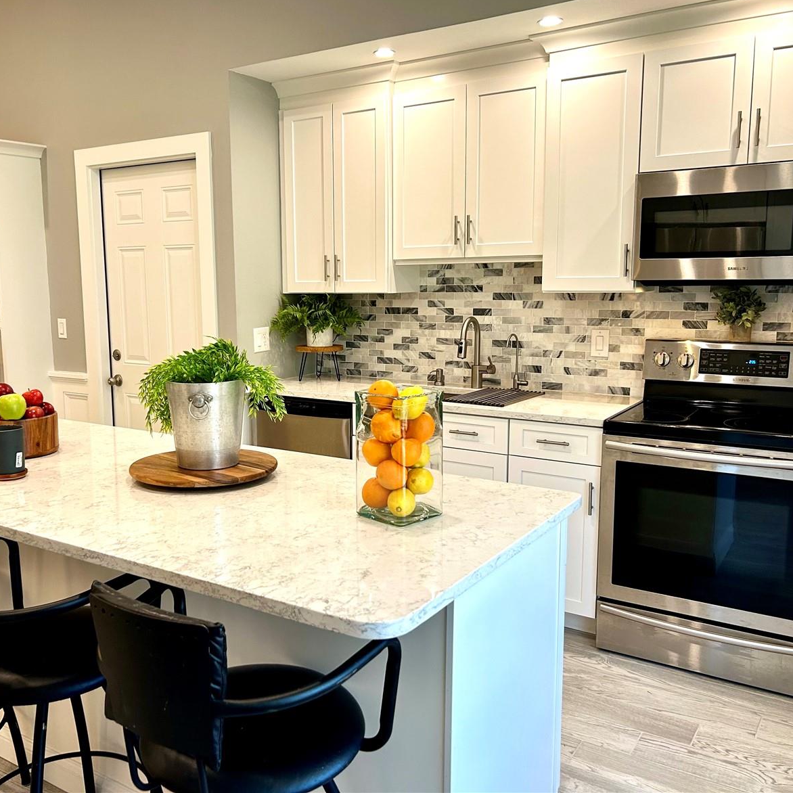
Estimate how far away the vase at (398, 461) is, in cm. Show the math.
Opposite edges: (399, 385), (399, 526)
Real size ≈ 32.6 cm
Size in pixels = 526 - 385 = 141 px
Focal length ≈ 810 px
Depth = focal length × real size / size in pixels = 810 × 32.6 / 141 = 187.3 cm
